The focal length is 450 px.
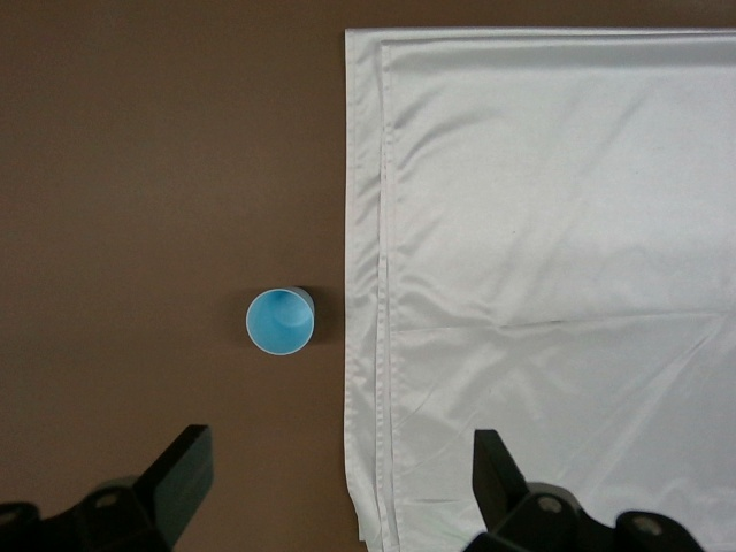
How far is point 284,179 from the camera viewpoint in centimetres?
56.0

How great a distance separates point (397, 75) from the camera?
21.22 inches

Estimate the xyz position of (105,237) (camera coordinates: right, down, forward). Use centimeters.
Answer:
(-34.2, -5.6, 56.8)

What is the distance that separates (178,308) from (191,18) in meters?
0.357

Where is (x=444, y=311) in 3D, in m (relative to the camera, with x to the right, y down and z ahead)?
(0.095, 0.039, 0.582)

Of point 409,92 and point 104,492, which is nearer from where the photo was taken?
point 104,492

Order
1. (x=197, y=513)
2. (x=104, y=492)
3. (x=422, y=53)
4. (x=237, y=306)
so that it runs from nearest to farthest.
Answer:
1. (x=104, y=492)
2. (x=422, y=53)
3. (x=237, y=306)
4. (x=197, y=513)

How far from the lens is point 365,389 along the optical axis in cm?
59.6

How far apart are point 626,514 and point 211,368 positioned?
56.8 cm

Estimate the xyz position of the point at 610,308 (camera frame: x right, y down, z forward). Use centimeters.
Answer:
(31.3, 3.7, 58.2)

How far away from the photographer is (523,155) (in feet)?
1.820

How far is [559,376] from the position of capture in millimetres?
595

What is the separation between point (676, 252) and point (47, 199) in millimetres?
809

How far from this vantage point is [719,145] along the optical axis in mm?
553

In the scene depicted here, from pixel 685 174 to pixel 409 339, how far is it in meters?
0.408

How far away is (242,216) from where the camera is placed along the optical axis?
0.566 metres

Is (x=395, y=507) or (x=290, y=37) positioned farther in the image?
(x=395, y=507)

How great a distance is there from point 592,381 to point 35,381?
29.51 inches

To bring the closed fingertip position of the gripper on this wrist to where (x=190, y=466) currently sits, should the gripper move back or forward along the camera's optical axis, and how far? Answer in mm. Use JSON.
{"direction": "back", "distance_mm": 31}

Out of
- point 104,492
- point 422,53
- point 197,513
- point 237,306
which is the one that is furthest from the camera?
point 197,513

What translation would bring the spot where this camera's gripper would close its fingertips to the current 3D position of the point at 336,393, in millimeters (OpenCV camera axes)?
(-37, 90, 435)

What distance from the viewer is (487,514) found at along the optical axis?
0.133m

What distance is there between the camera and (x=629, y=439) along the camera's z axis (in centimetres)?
60.8

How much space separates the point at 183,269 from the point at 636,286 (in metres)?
0.590

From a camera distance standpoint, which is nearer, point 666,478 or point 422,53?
point 422,53

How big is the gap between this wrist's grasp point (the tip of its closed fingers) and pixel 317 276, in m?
0.423

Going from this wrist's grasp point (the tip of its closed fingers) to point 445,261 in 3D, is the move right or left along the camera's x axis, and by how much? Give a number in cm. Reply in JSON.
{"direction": "right", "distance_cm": 10.5}
